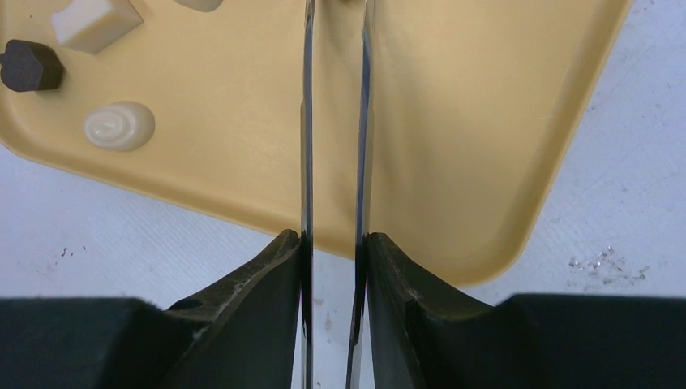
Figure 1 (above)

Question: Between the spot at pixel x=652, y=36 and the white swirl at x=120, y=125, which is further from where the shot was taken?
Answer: the white swirl at x=120, y=125

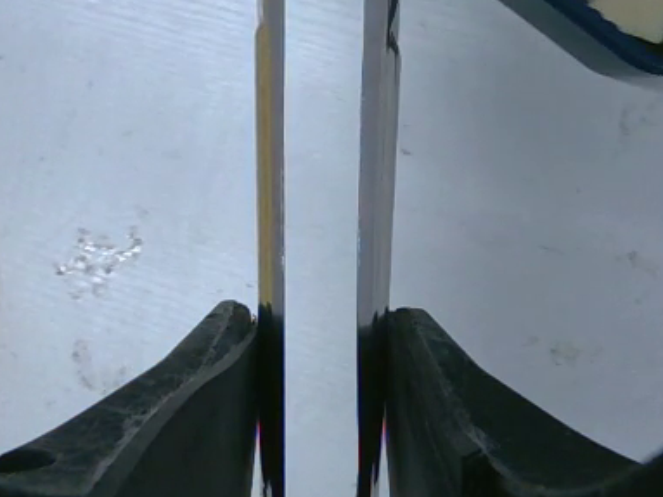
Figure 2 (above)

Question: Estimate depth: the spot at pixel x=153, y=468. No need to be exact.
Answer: around 7 centimeters

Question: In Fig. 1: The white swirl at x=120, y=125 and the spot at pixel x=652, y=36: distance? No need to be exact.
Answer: around 26 centimeters

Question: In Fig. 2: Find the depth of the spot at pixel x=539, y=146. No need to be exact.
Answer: around 27 centimeters

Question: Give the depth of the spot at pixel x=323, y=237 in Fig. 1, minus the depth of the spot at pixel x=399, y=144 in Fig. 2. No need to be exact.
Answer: -8 centimeters

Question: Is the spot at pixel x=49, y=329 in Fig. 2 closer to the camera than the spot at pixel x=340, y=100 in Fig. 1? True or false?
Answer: false

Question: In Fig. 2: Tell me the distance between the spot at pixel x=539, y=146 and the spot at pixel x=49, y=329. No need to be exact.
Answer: around 20 centimeters

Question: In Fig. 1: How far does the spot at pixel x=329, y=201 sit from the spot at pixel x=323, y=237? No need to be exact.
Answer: around 2 centimeters

